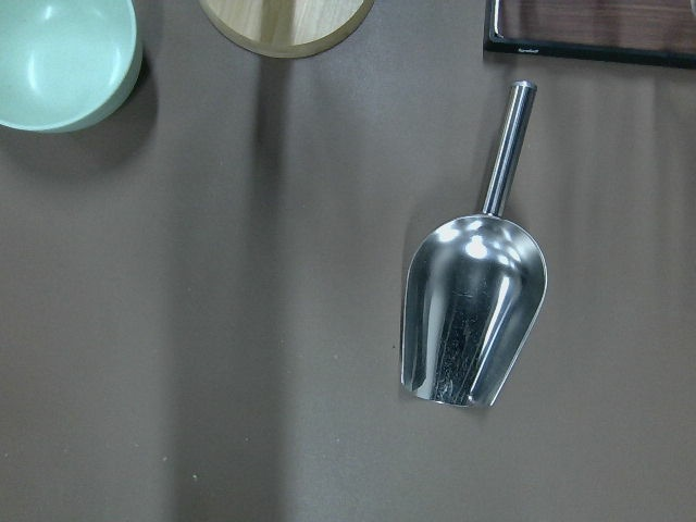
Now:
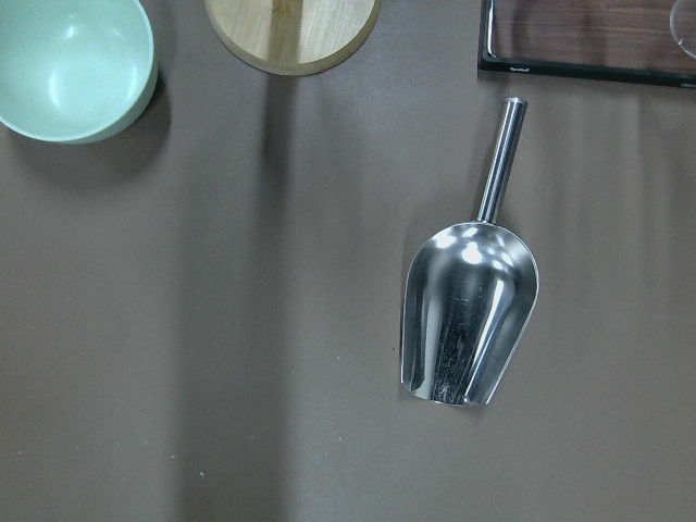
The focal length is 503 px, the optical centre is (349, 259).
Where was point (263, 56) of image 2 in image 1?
[255, 37]
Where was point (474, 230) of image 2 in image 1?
[479, 223]
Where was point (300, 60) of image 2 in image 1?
[294, 41]
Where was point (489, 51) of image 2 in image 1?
[496, 31]
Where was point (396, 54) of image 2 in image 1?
[396, 35]
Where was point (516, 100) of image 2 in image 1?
[524, 84]
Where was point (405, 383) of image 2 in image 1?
[405, 383]
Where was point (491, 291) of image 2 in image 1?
[496, 287]
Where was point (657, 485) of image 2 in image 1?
[667, 487]
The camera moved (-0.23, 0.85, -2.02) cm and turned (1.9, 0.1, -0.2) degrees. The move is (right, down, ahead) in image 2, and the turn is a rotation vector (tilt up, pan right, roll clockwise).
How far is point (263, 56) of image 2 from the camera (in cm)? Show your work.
Same point in image 1: (255, 37)
Lens distortion: small
With the camera's turn undone = (255, 37) rotated by (-1.9, -0.1, 0.2) degrees = (256, 56)
Parallax in x = 256 - 263 = -7 px, too small to triangulate
Depth ≈ 41.5 cm
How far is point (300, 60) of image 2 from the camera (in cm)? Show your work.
Same point in image 1: (294, 41)
Lens distortion: small
With the camera's turn undone = (294, 41) rotated by (-1.9, -0.1, 0.2) degrees = (295, 60)
Parallax in x = 295 - 300 = -5 px, too small to triangulate
Depth ≈ 41.5 cm
